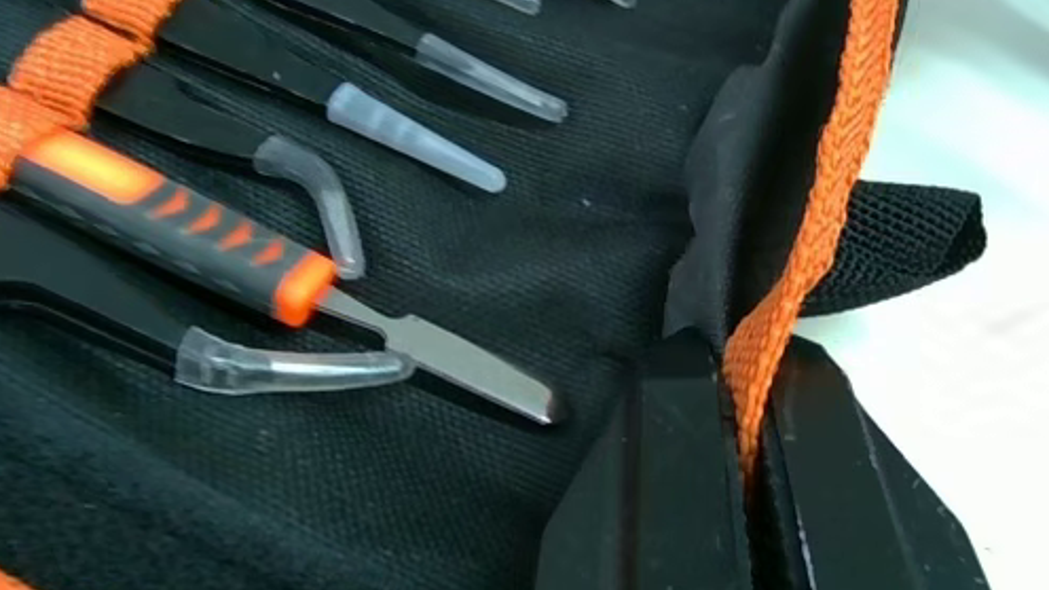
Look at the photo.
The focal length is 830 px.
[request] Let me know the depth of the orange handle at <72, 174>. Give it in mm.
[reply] 99mm
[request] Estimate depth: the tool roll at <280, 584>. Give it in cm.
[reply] 8.2cm
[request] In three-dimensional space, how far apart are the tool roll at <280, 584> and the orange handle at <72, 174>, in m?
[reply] 0.057m
